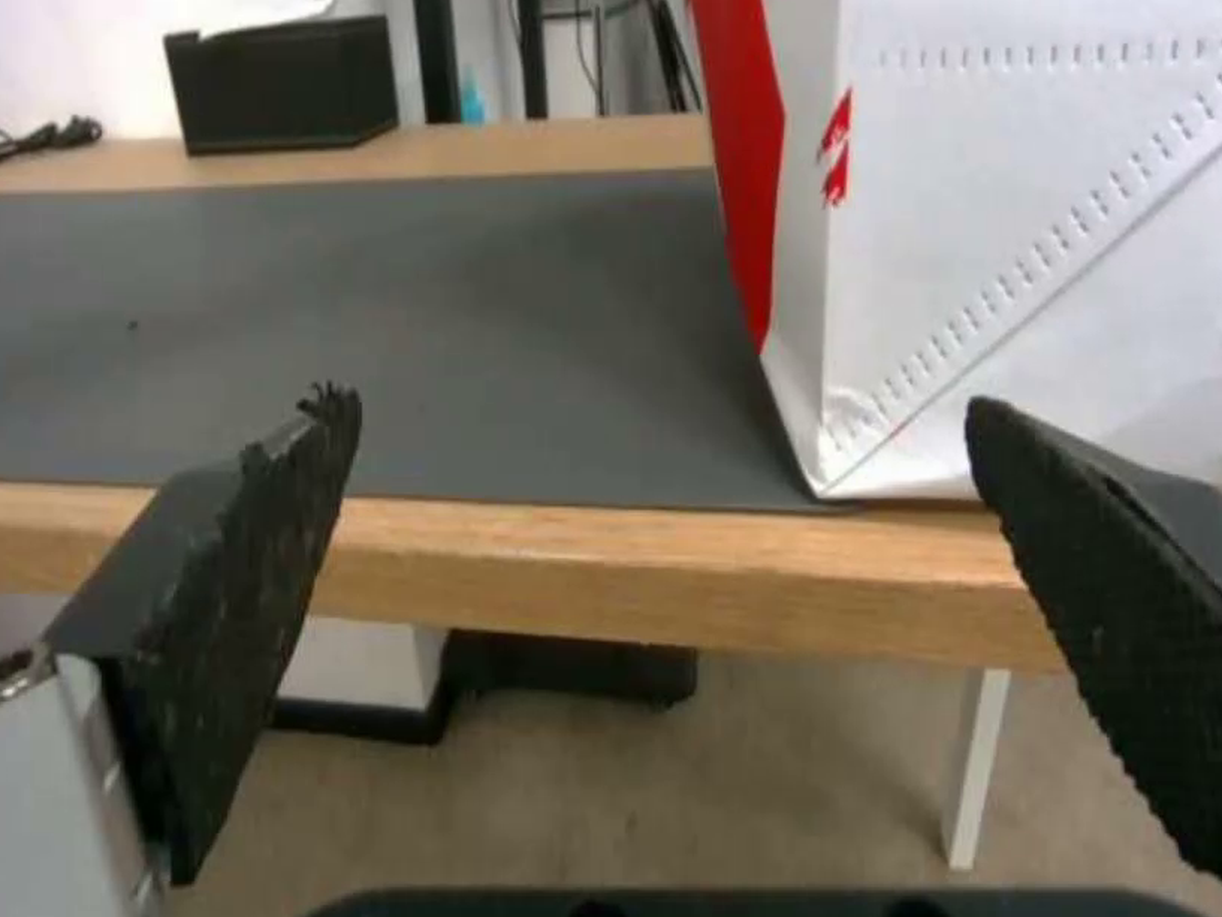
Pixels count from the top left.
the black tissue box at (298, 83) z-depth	75.2 cm
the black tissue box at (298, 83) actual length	22.9 cm
